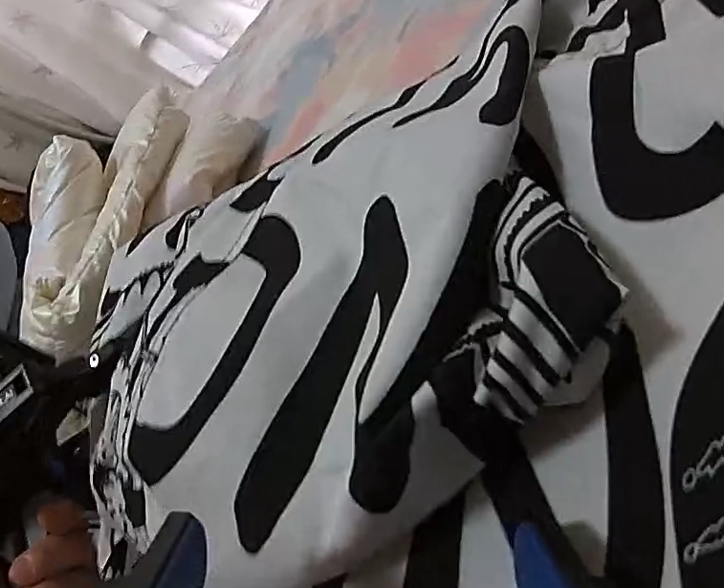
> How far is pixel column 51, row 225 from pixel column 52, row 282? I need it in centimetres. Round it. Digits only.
7
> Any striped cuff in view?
Yes.
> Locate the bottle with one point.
Can't see any bottle.
